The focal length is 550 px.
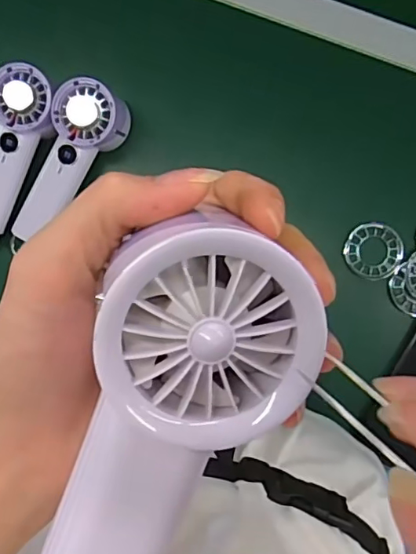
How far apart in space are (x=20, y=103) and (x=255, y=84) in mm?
247

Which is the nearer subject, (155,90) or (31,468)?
(31,468)

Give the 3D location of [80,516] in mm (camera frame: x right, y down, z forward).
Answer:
(-40, 76, 172)

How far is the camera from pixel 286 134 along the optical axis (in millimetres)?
609

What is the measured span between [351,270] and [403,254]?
57mm

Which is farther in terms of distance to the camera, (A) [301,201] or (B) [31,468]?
(A) [301,201]

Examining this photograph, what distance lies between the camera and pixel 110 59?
1.983 ft

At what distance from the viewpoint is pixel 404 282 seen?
0.574 m

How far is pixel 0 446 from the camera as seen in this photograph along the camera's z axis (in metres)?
0.189

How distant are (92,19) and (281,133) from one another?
241 millimetres

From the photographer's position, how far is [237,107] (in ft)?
2.010

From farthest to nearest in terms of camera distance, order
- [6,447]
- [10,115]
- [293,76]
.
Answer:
[293,76] > [10,115] > [6,447]

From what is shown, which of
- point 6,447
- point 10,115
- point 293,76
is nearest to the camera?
point 6,447

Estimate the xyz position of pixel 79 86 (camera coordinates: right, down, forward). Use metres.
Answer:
(-0.123, -0.182, 0.530)

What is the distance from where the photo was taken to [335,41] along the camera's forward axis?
23.10 inches

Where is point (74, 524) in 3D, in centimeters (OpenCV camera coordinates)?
(-4.2, 7.9, 17.3)

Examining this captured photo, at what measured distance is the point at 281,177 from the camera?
615 millimetres

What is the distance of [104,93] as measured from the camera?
0.530 m

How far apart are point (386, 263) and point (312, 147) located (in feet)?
0.491

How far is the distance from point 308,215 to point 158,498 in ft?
1.551

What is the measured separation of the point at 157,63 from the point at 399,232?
319 mm

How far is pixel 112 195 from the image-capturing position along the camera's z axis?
161 millimetres

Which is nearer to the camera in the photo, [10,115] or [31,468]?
[31,468]
